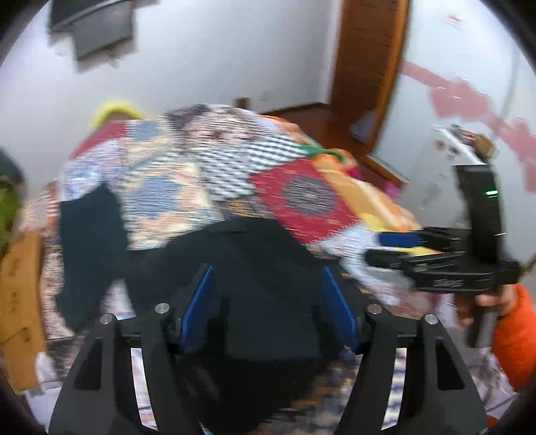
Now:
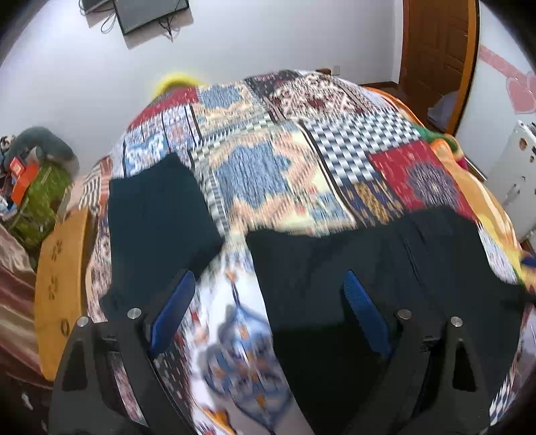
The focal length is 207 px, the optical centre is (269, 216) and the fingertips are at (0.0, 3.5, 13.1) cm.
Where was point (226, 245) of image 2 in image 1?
[132, 248]
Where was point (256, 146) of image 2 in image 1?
[160, 175]
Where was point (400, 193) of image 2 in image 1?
[272, 203]
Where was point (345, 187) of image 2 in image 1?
[224, 202]
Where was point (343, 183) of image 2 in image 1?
[223, 199]
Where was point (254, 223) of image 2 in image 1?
[150, 231]
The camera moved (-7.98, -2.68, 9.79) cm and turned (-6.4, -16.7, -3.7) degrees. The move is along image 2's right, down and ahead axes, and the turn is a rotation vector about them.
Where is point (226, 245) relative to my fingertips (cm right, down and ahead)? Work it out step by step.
Same point in image 1: (132, 248)
Lens distortion: too large to triangulate
Depth by eye ≈ 21.0 cm
Right of the camera ≈ -4.4 cm
Down from the camera ≈ 3.1 cm
Offset = (right, down, depth) - fingertips = (-4.4, 3.1, 21.0) - (0.0, 3.5, 13.1) = (-4.4, -0.4, 7.9) cm
If I closed now, would that point be between the fingertips? no
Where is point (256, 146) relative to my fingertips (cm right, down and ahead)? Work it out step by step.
Same point in image 1: (160, 175)
Lens distortion: too large to triangulate
Depth by eye ≈ 31.0 cm
Right of the camera ≈ -2.0 cm
Down from the camera ≈ -11.0 cm
Offset = (right, down, depth) - fingertips = (-2.0, -11.0, 31.0) - (0.0, 3.5, 13.1) = (-2.0, -14.5, 17.9) cm
If I closed now, would that point be between the fingertips? no
